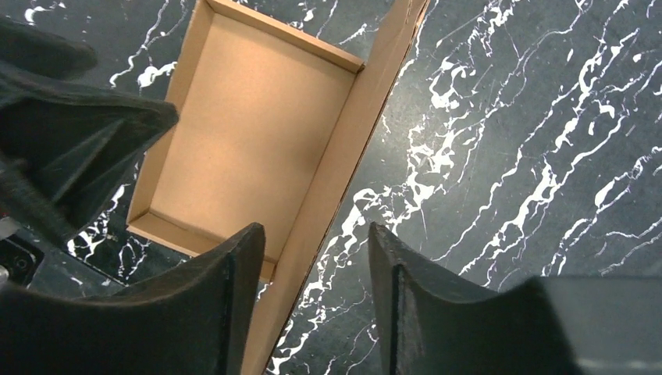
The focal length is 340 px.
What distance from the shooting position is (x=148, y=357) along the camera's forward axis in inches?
2.21

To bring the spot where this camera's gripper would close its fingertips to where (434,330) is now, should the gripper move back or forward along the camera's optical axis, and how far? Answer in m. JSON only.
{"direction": "back", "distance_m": 0.095}

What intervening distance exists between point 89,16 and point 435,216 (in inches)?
13.60

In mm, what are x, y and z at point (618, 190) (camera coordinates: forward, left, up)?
(317, -272, 1)

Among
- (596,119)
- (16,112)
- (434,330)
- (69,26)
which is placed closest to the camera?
(434,330)

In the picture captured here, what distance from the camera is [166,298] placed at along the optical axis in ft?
0.207

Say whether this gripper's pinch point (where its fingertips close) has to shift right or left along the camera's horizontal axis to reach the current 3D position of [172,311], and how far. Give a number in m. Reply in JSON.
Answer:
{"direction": "left", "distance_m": 0.020}

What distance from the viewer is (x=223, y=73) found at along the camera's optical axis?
0.287m

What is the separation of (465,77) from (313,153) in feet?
0.487

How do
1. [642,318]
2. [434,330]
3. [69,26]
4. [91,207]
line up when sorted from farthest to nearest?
1. [69,26]
2. [91,207]
3. [434,330]
4. [642,318]

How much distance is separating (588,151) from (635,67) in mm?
79

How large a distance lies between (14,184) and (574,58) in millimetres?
381

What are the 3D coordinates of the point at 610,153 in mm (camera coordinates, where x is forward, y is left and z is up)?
(309, -258, 35)

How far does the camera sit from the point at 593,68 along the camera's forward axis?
0.294 meters

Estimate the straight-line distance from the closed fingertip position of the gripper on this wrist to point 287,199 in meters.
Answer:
0.167

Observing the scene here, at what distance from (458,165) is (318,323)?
0.674ft

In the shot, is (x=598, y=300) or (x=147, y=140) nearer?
(x=598, y=300)

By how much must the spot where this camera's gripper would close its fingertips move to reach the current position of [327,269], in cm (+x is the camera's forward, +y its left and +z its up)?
(17.8, -0.4, -5.9)

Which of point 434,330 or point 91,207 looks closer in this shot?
point 434,330

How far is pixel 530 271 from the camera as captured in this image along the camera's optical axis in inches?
13.06

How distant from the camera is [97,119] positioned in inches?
5.48

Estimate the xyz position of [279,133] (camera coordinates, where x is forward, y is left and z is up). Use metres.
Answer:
(0.299, 0.046, 0.050)

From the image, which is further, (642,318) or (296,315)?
(296,315)

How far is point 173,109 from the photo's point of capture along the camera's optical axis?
0.577 ft

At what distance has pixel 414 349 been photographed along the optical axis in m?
0.066

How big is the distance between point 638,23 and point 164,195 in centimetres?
44.1

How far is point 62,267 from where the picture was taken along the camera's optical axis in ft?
1.066
